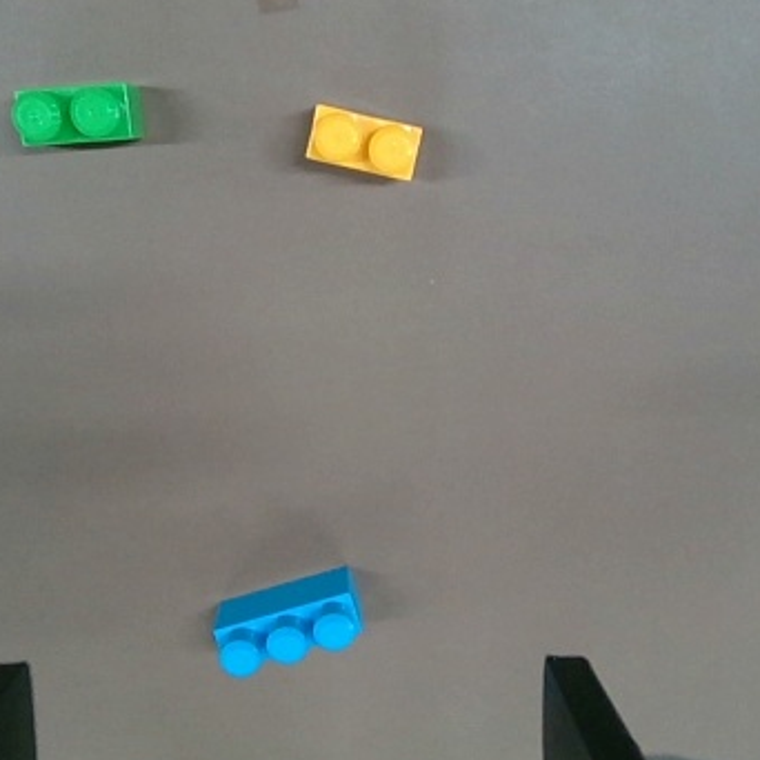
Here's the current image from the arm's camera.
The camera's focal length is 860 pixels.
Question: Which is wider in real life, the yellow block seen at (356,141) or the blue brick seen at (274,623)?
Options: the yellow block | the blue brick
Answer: the blue brick

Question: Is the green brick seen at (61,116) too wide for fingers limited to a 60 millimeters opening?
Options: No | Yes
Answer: No

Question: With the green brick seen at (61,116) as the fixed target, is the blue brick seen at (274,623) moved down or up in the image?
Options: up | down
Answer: up

